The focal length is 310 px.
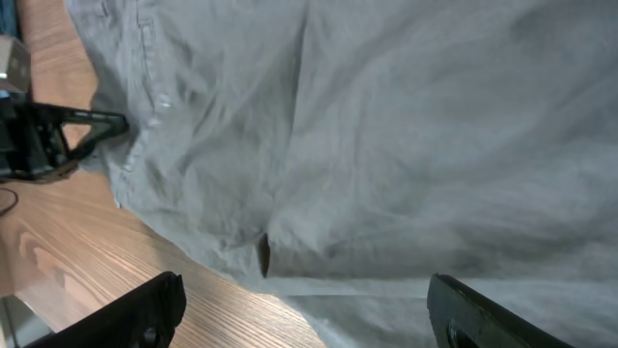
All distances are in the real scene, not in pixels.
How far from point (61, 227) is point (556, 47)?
632 millimetres

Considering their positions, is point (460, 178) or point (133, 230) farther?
point (133, 230)

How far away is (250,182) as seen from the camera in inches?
10.03

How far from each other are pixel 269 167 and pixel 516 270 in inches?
6.62

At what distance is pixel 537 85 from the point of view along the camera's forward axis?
0.144 m

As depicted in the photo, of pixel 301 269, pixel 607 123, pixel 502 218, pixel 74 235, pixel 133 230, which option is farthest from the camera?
pixel 74 235

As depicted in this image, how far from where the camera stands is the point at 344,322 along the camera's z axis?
22.8 cm

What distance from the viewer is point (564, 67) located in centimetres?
13.8

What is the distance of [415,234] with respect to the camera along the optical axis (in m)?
0.189

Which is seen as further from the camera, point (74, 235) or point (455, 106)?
point (74, 235)

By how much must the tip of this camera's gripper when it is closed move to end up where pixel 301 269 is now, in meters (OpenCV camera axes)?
(-0.003, 0.038, 0.144)

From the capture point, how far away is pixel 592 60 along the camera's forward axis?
0.133 m

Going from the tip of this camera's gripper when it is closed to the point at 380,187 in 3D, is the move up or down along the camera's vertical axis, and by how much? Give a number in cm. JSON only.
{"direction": "up", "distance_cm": 2.6}

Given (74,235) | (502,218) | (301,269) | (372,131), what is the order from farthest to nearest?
(74,235)
(301,269)
(372,131)
(502,218)

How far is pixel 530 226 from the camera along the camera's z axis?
15.6 cm

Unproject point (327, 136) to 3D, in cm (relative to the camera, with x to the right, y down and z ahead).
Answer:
(1.4, -2.4, 20.8)

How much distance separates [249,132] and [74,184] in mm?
345

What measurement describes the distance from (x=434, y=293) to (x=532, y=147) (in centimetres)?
10.3

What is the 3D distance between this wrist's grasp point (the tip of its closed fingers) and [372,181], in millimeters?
115

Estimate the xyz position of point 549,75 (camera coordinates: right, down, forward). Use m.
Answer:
(0.111, -0.044, 0.141)

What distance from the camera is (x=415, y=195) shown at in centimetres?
18.4

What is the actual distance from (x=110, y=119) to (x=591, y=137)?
0.361 m

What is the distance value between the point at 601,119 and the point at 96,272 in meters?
0.566

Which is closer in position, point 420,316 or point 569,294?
point 569,294

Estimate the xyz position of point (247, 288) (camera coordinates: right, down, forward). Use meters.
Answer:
(-0.052, 0.102, 0.276)

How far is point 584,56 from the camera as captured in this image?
0.440 ft

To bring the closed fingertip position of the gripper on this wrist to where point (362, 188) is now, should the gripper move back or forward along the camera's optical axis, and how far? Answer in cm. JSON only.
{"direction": "forward", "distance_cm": 10.7}
